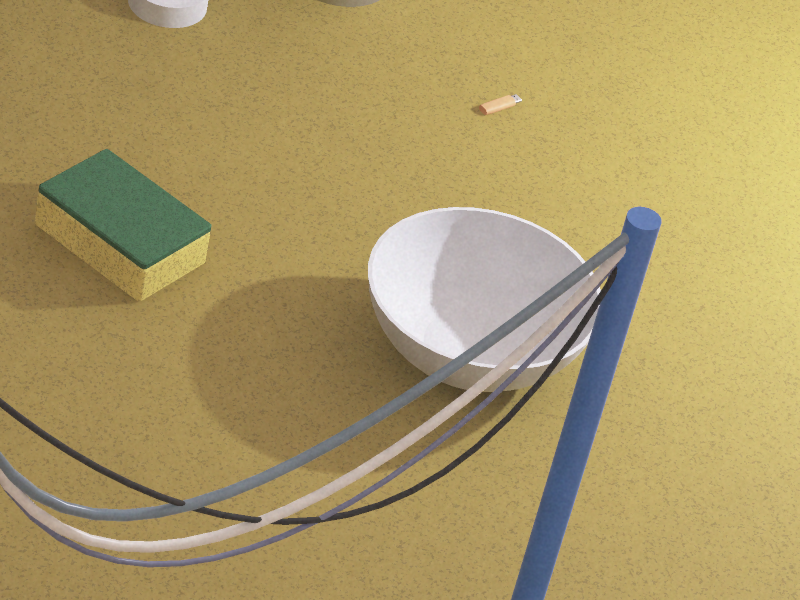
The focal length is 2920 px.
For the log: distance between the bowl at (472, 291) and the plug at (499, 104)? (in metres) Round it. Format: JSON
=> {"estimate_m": 0.2}
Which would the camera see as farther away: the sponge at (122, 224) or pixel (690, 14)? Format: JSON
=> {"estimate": "pixel (690, 14)"}
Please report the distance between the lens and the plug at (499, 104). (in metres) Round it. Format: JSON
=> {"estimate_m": 2.2}
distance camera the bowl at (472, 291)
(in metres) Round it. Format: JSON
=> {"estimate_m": 2.0}
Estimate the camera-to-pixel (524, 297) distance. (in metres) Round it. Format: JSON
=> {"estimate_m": 2.0}
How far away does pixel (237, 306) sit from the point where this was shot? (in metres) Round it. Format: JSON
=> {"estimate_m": 2.0}
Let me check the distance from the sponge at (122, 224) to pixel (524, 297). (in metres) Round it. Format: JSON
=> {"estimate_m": 0.3}
